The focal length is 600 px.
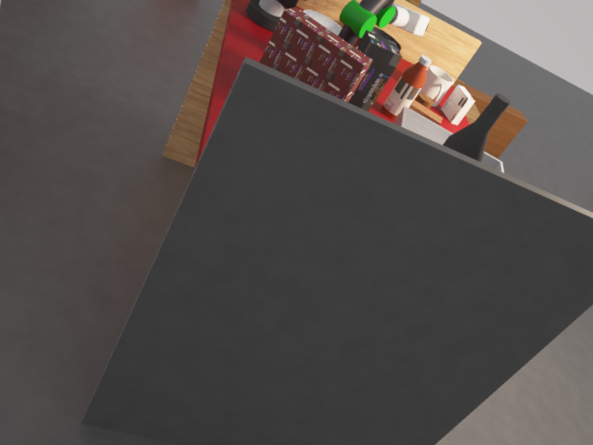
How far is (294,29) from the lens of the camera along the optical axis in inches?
47.78

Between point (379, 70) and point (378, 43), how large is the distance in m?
0.058

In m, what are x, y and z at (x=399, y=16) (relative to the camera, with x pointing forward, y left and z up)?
(1.539, -0.267, 0.536)

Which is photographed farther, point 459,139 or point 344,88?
point 344,88

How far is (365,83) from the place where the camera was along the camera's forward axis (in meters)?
1.327

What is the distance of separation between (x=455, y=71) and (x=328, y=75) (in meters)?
0.885

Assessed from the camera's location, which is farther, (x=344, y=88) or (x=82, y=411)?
(x=82, y=411)

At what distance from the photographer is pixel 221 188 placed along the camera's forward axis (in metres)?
0.934

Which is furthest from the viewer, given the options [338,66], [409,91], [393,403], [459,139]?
[409,91]

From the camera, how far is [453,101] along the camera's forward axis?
1.702m

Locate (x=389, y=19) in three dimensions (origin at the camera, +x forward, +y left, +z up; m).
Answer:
(1.498, -0.235, 0.512)

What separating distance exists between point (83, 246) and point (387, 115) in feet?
2.998

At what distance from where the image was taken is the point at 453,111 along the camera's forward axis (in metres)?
1.696

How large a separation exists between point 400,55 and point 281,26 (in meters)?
0.267

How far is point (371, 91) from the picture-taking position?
4.402 ft

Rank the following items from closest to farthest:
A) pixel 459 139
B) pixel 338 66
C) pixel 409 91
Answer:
pixel 459 139
pixel 338 66
pixel 409 91

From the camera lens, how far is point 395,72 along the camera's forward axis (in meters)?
1.793

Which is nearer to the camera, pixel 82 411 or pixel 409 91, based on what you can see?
pixel 82 411

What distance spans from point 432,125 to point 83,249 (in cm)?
100.7

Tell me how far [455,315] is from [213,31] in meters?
1.209

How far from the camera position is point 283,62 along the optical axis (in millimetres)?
1254

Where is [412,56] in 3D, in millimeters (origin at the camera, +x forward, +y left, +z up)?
(1919, -377, 540)

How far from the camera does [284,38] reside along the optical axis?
123.0cm
